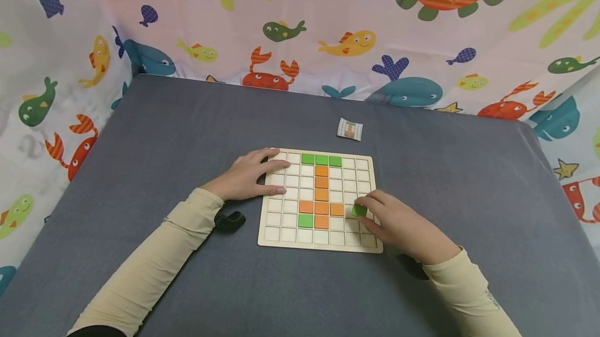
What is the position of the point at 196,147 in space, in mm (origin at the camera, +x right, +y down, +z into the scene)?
(-214, -49, 530)

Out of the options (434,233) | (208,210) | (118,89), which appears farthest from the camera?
(118,89)

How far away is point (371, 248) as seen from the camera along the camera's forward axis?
1.486ft

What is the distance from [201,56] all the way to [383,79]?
417 mm

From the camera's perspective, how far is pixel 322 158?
0.543 m

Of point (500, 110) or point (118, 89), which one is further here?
point (500, 110)

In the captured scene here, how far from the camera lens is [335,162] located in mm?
543

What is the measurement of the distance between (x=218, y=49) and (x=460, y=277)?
0.620 m

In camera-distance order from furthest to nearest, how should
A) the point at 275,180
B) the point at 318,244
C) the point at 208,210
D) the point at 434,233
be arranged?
the point at 275,180 > the point at 318,244 > the point at 208,210 > the point at 434,233

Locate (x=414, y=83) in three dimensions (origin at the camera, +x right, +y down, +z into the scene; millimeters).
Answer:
(263, -218, 594)

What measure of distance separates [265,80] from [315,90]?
0.125 metres

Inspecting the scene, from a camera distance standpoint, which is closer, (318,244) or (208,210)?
(208,210)

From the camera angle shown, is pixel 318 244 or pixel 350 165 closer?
pixel 318 244

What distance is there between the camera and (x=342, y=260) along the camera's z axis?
0.447 meters

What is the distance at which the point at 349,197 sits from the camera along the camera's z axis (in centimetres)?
50.3

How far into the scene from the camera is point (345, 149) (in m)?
0.564

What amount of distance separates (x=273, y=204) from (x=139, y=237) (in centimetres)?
23.3

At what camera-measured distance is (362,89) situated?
625mm

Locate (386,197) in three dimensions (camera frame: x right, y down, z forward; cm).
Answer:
(13.4, 5.0, 40.4)

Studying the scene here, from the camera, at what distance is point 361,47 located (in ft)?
1.768

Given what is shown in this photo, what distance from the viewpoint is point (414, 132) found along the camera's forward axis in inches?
24.25

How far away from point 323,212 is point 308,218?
3.1 centimetres

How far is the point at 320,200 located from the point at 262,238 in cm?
13.2
